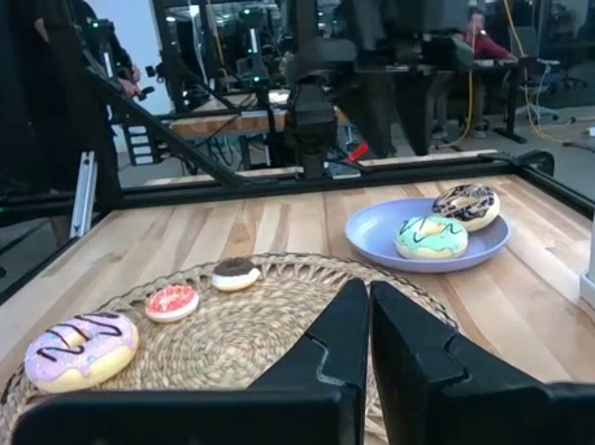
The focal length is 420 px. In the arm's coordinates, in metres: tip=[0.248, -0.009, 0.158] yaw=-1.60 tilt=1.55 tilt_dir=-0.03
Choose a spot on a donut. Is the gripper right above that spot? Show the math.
Donut: at (81, 352)
Spot straight below the gripper: below the picture
Gap right in the picture ≈ -0.223 m
Gap up in the picture ≈ 0.173 m
Picture right, in the arm's axes = (cos(yaw), sin(yaw)) = (cos(-1.60), sin(-1.60)) = (-0.029, -1.000)
Picture up, in the arm's axes = (-sin(yaw), cos(yaw)) = (1.000, -0.029)
Move = gap right * picture right + gap up * picture up = -0.223 * (-0.029, -1.000) + 0.173 * (1.000, -0.029) = (0.179, 0.218) m
Target = tip + move = (0.248, -0.009) + (0.179, 0.218) = (0.427, 0.209) m
Distance to move = sqrt(0.179^2 + 0.218^2) = 0.282 m
Lined up (within 0.02 m)? 0.282 >= 0.02, so no
